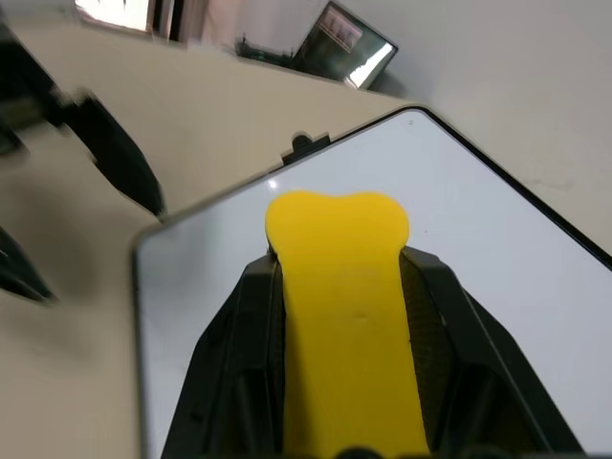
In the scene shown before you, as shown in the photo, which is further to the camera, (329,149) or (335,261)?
(329,149)

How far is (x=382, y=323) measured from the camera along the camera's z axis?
8.9cm

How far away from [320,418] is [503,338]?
0.132 ft

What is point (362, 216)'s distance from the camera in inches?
4.07

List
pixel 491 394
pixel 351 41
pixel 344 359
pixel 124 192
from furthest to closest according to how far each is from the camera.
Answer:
pixel 351 41 > pixel 124 192 > pixel 344 359 > pixel 491 394

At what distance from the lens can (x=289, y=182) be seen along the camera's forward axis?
0.736 feet

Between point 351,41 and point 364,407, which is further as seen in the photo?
point 351,41

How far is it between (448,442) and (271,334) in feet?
0.13

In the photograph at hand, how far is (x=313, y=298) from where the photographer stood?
0.09 metres

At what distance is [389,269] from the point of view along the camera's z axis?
0.316 ft

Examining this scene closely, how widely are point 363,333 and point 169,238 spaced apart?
0.540 ft

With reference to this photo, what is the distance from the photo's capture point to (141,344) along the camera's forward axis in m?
0.19

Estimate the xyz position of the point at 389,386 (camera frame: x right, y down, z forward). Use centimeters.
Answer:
(2.0, 3.5, 8.3)

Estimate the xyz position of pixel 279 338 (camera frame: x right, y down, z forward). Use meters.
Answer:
(-0.004, 0.022, 0.077)

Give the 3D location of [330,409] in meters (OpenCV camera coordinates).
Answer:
(0.006, 0.039, 0.081)

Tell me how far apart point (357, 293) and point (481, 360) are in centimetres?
3.5

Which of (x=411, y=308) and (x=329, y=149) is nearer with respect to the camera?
(x=411, y=308)

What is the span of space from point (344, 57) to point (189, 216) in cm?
74.6

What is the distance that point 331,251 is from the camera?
0.10m

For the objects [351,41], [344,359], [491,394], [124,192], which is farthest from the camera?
[351,41]

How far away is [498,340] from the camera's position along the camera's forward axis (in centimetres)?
6.6

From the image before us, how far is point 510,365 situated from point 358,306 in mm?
36

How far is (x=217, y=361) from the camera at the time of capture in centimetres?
6.4
